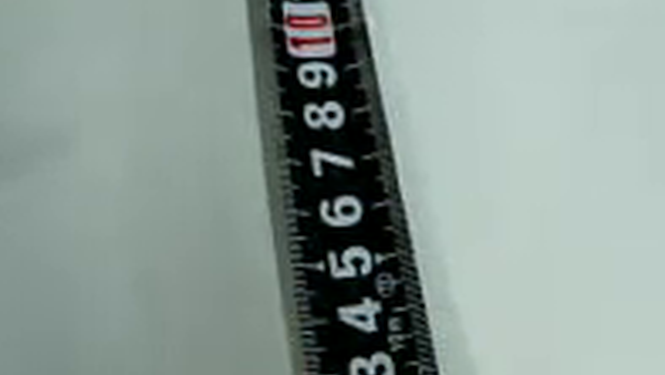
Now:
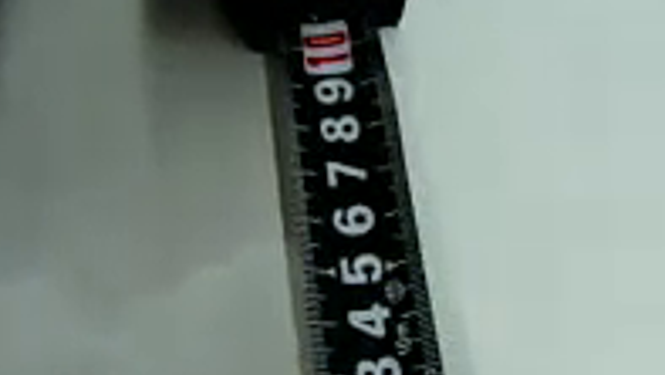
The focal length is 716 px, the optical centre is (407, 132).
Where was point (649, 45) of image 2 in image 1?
out of view
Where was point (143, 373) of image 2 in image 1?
out of view
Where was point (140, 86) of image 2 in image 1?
out of view
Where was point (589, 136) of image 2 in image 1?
out of view
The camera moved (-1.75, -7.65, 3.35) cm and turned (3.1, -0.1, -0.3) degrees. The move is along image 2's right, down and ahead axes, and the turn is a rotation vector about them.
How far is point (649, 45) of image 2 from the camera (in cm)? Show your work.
In image 1: out of view, so can't triangulate
Estimated depth ~ 16.3 cm
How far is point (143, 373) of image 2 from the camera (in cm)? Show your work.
In image 1: out of view, so can't triangulate
Estimated depth ~ 13.9 cm
